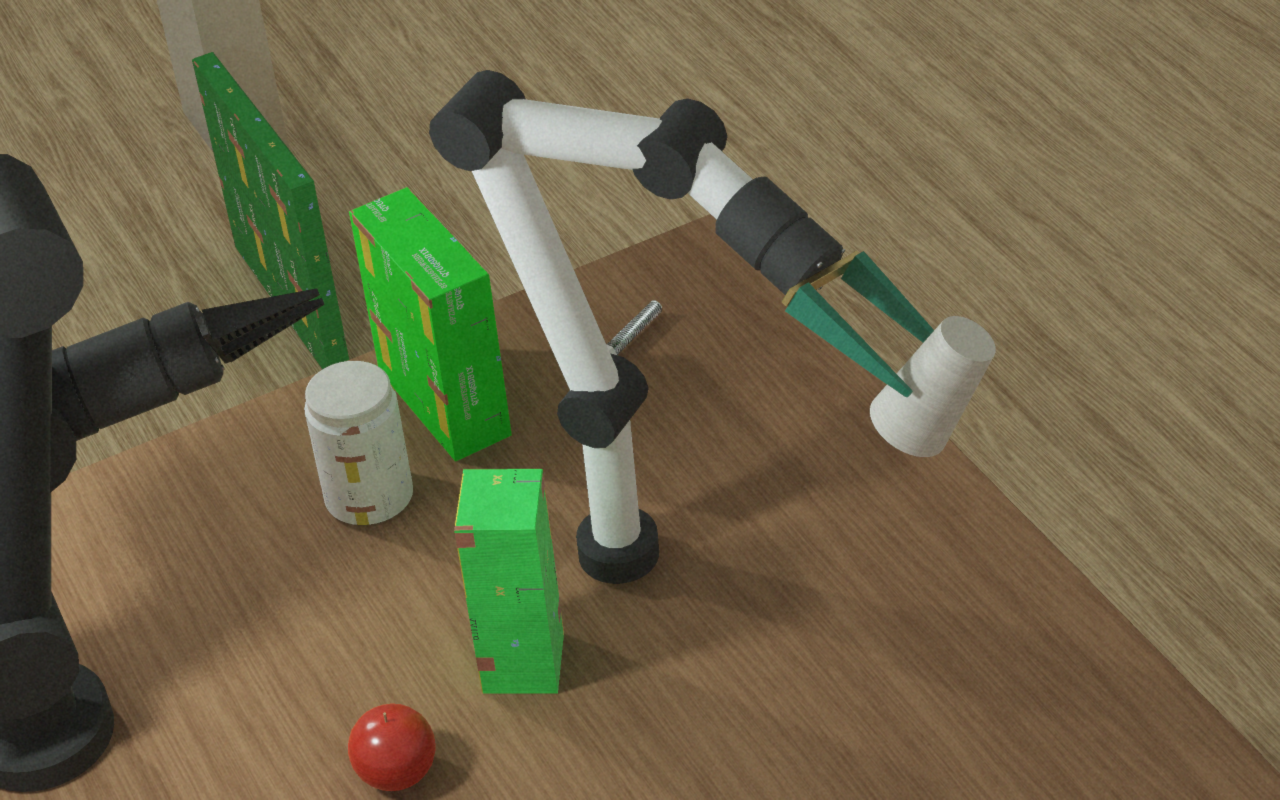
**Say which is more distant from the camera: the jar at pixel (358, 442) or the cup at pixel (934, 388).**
jar

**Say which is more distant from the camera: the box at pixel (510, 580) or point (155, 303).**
point (155, 303)

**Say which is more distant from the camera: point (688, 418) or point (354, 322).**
point (354, 322)

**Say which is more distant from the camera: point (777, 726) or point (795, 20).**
point (795, 20)

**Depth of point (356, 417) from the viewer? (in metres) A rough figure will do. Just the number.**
2.2

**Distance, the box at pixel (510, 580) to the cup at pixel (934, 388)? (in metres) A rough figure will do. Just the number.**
0.4

